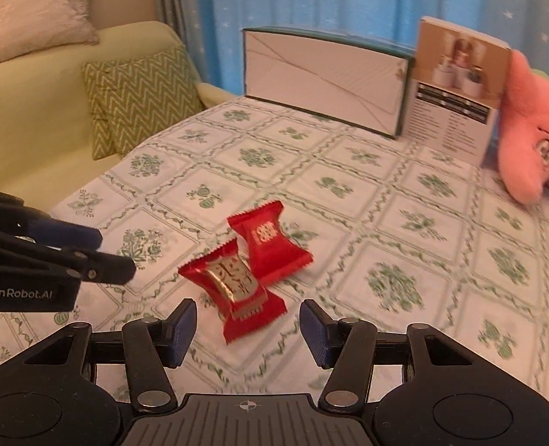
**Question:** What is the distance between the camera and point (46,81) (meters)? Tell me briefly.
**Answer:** Relative to the camera, point (46,81) sits at a depth of 0.855 m.

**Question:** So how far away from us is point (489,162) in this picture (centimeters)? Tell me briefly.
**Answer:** Point (489,162) has a depth from the camera of 40.5 cm.

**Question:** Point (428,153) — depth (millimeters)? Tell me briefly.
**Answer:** From where the picture was taken, point (428,153) is about 420 mm away.

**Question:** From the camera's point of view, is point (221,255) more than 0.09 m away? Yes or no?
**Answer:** yes

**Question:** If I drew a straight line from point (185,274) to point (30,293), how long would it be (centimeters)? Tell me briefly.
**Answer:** In the real scene, point (185,274) and point (30,293) are separated by 12.1 cm, point to point.

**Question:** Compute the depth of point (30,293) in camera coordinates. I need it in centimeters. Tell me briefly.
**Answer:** From the viewpoint of this photo, point (30,293) is 9.8 cm away.

